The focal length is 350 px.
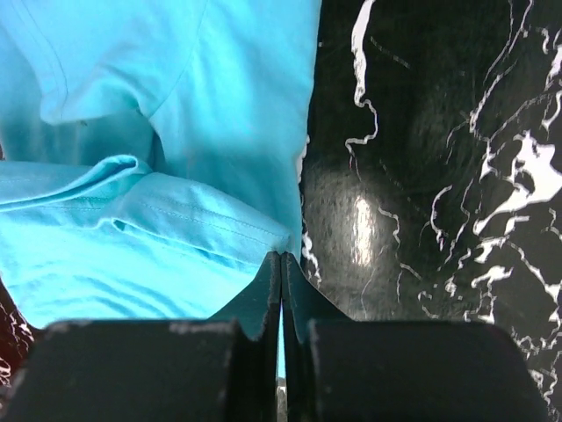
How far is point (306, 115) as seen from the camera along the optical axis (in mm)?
182

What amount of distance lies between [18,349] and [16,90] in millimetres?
275

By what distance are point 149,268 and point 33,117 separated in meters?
0.11

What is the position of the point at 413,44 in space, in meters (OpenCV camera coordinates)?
(0.061, -0.081, 0.163)

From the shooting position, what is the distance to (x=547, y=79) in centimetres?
15.8

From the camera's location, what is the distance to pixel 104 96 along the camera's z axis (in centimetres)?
17.8

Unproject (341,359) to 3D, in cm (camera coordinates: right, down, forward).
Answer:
(0.5, 1.3, 3.2)

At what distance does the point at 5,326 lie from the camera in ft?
1.08

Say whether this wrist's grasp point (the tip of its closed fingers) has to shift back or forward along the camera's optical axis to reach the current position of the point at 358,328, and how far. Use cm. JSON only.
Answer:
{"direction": "back", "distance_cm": 11.5}

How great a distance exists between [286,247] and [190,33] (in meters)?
0.11

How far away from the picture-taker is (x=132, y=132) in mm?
194

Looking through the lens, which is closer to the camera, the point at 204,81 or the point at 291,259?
the point at 291,259

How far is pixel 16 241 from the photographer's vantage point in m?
0.20

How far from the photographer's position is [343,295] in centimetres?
23.4

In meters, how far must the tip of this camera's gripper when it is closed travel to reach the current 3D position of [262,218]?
0.02

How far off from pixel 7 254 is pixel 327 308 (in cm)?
21.8

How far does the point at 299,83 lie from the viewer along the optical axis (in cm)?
17.4

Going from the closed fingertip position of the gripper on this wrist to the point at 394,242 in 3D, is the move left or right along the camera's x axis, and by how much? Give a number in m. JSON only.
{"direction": "right", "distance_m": 0.069}

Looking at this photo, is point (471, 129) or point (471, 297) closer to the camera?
point (471, 129)

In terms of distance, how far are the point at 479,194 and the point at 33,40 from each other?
0.840 ft

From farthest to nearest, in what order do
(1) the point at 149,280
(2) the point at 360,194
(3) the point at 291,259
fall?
(1) the point at 149,280
(2) the point at 360,194
(3) the point at 291,259

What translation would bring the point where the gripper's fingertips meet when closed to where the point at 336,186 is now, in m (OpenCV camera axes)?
(0.032, -0.036, 0.052)

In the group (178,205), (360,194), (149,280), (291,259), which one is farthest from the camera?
(149,280)

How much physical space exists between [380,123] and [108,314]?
23.2 centimetres

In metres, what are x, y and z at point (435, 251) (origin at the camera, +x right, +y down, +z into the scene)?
(0.091, 0.022, 0.206)

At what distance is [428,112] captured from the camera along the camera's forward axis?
174mm
